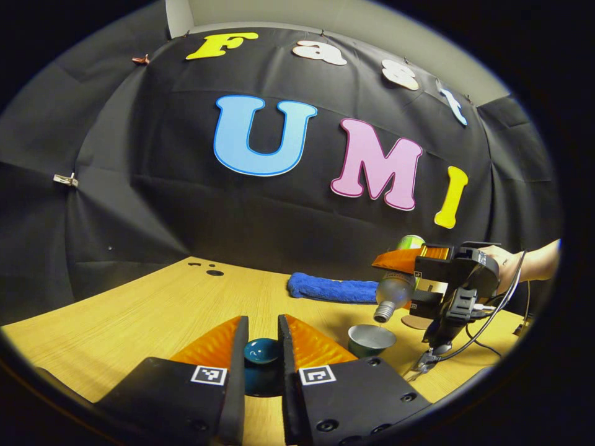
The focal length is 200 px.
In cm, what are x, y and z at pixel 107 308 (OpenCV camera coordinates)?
(-29.4, 15.7, 17.8)

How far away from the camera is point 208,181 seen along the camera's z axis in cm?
61.4

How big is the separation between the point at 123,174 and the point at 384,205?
3.233 feet

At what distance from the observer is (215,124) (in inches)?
22.17

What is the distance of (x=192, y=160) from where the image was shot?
578 millimetres

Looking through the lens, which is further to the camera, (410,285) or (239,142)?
(239,142)

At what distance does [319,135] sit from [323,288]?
579 mm

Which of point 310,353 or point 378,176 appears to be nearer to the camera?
point 310,353

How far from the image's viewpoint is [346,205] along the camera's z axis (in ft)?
2.335

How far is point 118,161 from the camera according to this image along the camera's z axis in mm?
462

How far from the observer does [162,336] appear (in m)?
0.187

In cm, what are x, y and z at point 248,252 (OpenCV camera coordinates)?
(-17.9, 12.2, 71.0)

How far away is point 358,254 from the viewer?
75.0cm

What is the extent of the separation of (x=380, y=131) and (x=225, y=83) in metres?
0.635

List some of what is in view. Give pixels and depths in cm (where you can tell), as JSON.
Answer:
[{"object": "water bottle", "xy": [392, 291]}, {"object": "table", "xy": [145, 316], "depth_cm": 21.7}, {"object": "teacup lid", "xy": [262, 350], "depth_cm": 9.4}]

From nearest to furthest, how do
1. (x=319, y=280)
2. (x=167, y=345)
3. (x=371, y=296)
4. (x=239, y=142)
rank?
(x=167, y=345)
(x=371, y=296)
(x=239, y=142)
(x=319, y=280)

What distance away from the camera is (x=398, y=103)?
26.95 inches

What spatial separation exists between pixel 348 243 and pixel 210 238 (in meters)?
0.511
